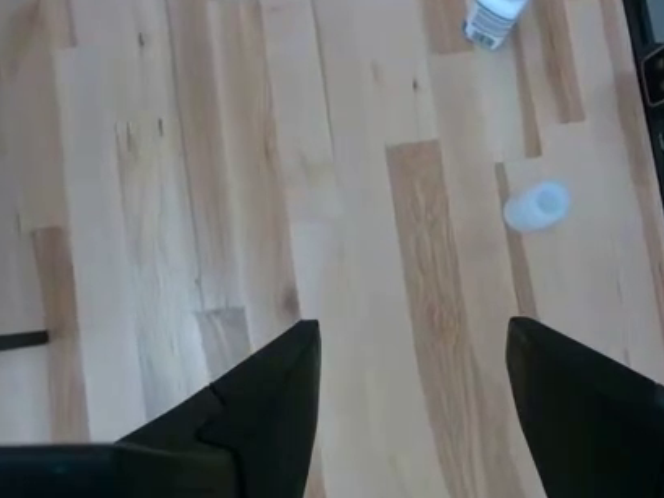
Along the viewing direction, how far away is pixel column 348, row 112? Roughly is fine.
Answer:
18 in.
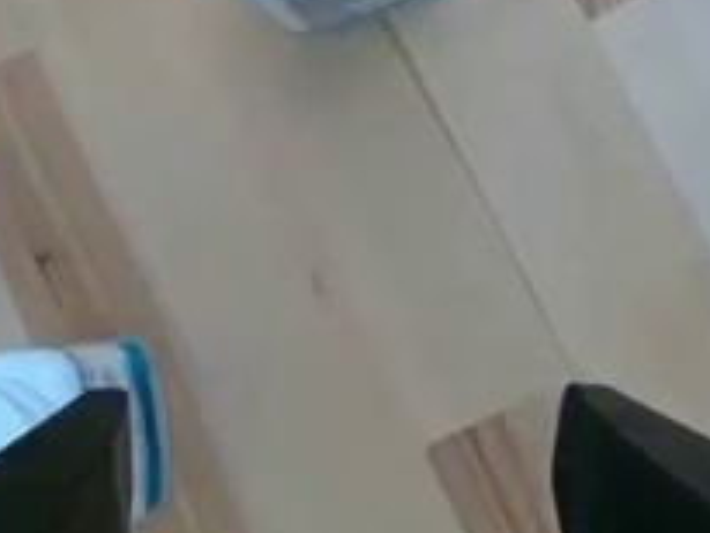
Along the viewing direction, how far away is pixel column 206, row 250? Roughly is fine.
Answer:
12 in.
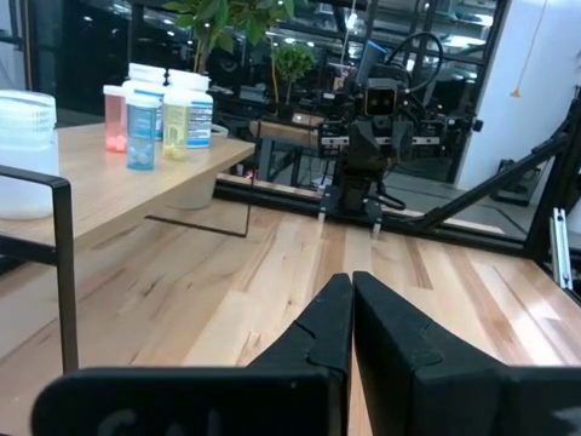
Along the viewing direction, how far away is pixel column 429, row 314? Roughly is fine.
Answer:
19 in.
